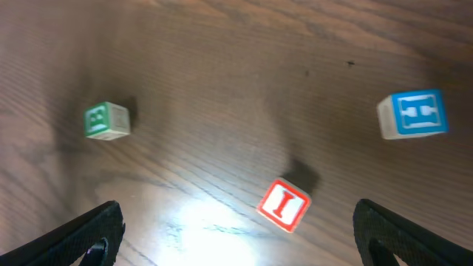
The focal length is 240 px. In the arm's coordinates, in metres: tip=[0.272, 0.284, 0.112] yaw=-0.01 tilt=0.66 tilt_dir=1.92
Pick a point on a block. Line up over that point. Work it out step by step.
Block: at (411, 111)
Going straight down, the gripper lands at: (266, 199)
Gap right in the picture ≈ 0.102 m
Gap up in the picture ≈ 0.063 m
Picture right, in the arm's axes = (cos(yaw), sin(yaw)) = (cos(-0.01), sin(-0.01)) = (1.000, -0.010)
Picture up, in the arm's axes = (-sin(yaw), cos(yaw)) = (0.010, 1.000)
Move = gap right × picture right + gap up × picture up = 0.102 × (1.000, -0.010) + 0.063 × (0.010, 1.000) = (0.103, 0.062) m
Target = tip + move = (0.272, 0.284) + (0.103, 0.062) = (0.375, 0.346) m
Distance to move = √(0.103² + 0.062²) = 0.120 m
Lined up already (within 0.02 m)? 0.120 ≥ 0.02, so no
